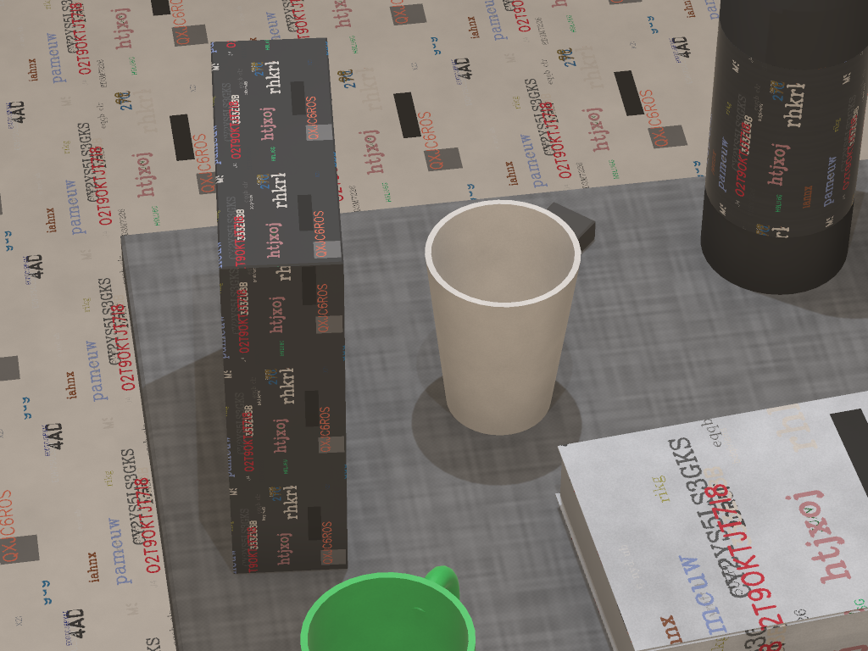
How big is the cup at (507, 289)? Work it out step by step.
Physical size: about 11.5 cm
Endpoints: (495, 200), (528, 429)
Apparent size = sqrt((528 - 495)^2 + (429 - 200)^2) = 231 px
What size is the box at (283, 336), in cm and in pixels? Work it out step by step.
Physical size: about 24.8 cm
Endpoints: (272, 40), (293, 570)
Apparent size = sqrt((293 - 272)^2 + (570 - 40)^2) = 530 px
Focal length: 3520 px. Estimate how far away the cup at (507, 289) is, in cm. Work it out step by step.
Distance = focal length * physical size / apparent size = 3520 * 11.5 / 231 = 175.2 cm
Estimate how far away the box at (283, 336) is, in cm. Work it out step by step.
Distance = focal length * physical size / apparent size = 3520 * 24.8 / 530 = 164.7 cm
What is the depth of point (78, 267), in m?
2.722
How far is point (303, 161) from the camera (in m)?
1.562
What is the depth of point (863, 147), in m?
2.828
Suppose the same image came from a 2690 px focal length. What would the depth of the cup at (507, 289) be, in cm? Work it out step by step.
Distance = focal length * physical size / apparent size = 2690 * 11.5 / 231 = 133.9 cm
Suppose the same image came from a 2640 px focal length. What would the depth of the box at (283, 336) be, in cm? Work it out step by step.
Distance = focal length * physical size / apparent size = 2640 * 24.8 / 530 = 123.5 cm
